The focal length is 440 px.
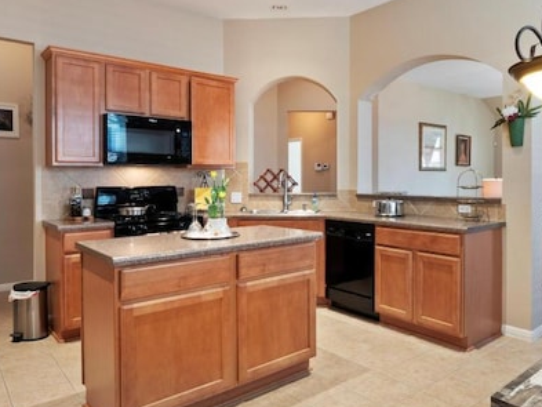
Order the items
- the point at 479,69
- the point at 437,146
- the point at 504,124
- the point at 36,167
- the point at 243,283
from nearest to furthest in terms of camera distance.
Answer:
the point at 243,283 < the point at 504,124 < the point at 36,167 < the point at 479,69 < the point at 437,146

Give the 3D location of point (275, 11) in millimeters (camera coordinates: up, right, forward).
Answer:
(2116, 58, 4802)

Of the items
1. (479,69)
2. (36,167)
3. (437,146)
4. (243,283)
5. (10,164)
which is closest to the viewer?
(243,283)

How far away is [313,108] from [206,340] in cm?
567

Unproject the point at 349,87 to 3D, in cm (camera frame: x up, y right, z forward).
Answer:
(131, 89, 484)

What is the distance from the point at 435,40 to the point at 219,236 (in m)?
2.81

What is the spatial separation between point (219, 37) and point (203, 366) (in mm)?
3881

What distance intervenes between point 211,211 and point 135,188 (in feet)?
7.09

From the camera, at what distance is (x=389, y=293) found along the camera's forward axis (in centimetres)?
380

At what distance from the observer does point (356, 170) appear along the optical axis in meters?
4.80

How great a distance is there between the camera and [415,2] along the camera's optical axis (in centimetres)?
411

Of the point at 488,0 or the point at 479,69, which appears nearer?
the point at 488,0

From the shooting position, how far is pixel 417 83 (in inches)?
300

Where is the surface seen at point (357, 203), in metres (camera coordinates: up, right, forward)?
(0.00, 0.97, 4.79)

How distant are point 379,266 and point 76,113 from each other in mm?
2985

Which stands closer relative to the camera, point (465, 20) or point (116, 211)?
point (465, 20)

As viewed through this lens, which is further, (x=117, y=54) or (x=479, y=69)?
(x=479, y=69)

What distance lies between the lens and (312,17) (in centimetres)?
489

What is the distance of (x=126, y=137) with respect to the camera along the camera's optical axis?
428cm

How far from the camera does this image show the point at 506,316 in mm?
3523

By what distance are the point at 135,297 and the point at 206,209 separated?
2.45 ft

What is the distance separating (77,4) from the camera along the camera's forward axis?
4.33 meters

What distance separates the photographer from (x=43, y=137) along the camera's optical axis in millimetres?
4180
